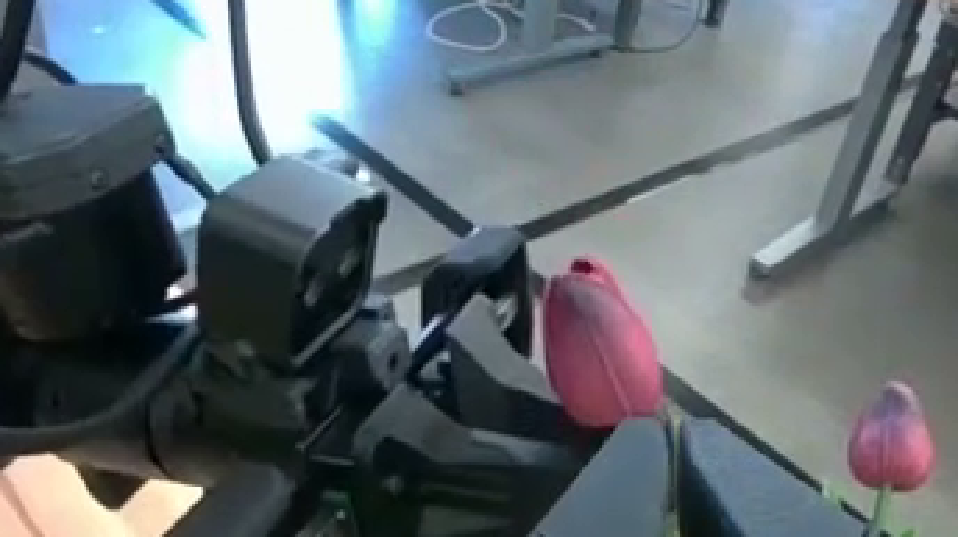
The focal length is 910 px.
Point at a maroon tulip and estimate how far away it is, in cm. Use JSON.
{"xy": [889, 443], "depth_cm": 36.1}
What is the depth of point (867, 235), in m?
2.64
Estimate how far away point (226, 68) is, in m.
2.79
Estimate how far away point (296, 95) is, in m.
2.75
